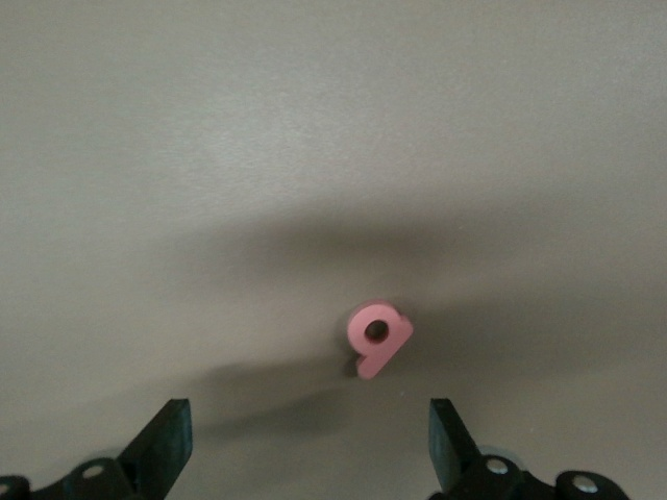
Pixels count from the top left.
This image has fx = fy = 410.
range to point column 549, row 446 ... 196 millimetres
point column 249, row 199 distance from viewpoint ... 173 millimetres
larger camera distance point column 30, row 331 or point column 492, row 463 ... Point column 30, row 331
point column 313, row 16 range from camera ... 162 millimetres
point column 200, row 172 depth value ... 170 millimetres
